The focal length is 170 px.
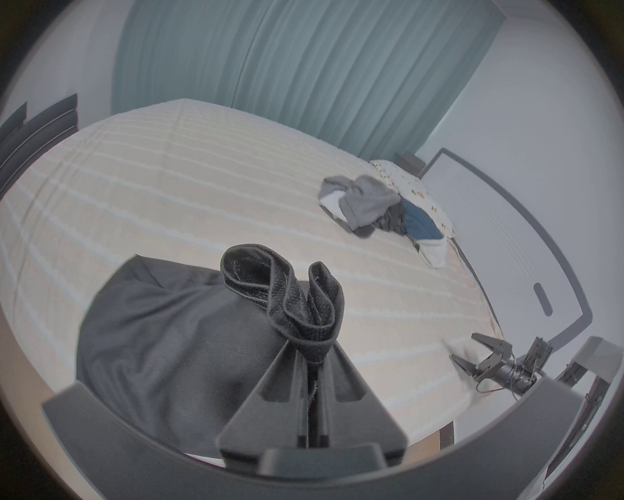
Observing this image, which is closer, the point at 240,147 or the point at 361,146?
the point at 240,147

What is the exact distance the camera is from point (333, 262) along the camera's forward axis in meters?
0.330

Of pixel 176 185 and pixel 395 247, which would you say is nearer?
pixel 176 185

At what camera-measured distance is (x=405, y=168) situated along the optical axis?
4.255ft

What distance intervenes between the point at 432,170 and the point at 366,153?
628 mm

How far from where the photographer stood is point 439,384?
0.754 feet

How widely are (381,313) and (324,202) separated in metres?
0.293

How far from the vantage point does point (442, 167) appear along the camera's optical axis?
992mm

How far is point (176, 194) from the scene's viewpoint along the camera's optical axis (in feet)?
0.892

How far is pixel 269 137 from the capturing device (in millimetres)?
678

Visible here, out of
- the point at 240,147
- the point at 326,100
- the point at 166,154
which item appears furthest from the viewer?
the point at 326,100

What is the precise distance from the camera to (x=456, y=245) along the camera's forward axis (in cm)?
77.4

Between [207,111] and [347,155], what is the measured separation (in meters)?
0.920

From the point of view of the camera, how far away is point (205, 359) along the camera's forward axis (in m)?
0.136

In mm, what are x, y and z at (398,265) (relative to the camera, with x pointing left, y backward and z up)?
(-237, -422, -41)

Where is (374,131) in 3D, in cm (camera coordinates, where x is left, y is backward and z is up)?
(-56.6, -125.4, 106.2)

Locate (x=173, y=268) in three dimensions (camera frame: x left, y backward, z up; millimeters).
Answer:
(184, -188, -24)

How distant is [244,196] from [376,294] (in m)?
0.347

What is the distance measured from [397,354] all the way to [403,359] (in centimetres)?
1.7

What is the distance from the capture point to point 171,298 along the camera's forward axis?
16.4 centimetres

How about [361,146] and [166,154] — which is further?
[361,146]

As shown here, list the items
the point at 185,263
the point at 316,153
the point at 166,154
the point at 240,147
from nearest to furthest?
the point at 185,263
the point at 166,154
the point at 240,147
the point at 316,153

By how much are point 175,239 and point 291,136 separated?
0.870m
